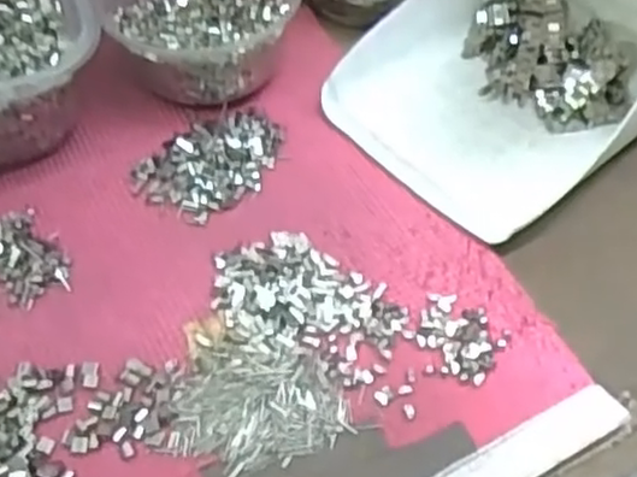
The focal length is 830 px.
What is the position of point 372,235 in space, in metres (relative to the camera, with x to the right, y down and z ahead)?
(0.028, -0.002, 0.427)

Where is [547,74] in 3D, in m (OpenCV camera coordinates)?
(0.137, -0.099, 0.487)

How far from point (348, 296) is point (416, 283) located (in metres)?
0.036

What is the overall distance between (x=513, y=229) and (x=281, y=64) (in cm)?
18.1

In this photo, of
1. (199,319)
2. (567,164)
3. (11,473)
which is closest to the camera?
(11,473)

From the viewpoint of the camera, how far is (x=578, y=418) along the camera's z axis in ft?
1.200

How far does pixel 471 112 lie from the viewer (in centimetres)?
48.3

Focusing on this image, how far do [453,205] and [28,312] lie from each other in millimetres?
219

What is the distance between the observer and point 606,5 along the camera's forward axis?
0.487 m

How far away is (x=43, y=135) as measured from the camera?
1.442ft

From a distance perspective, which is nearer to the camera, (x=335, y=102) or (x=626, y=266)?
(x=626, y=266)

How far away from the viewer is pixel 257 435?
0.364m

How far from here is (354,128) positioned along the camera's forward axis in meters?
0.465

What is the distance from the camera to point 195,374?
0.381 meters

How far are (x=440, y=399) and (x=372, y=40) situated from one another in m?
0.220

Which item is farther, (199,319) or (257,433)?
(199,319)

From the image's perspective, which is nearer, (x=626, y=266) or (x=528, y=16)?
(x=626, y=266)

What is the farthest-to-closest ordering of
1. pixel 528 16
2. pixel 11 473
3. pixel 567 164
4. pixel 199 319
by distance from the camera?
1. pixel 528 16
2. pixel 567 164
3. pixel 199 319
4. pixel 11 473

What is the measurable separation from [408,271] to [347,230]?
4.0cm

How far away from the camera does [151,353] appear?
1.274 ft

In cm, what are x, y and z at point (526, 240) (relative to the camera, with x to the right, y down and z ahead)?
(10.8, 0.1, 42.6)

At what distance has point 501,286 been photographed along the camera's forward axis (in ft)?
1.336

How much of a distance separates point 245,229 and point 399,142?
0.334 ft
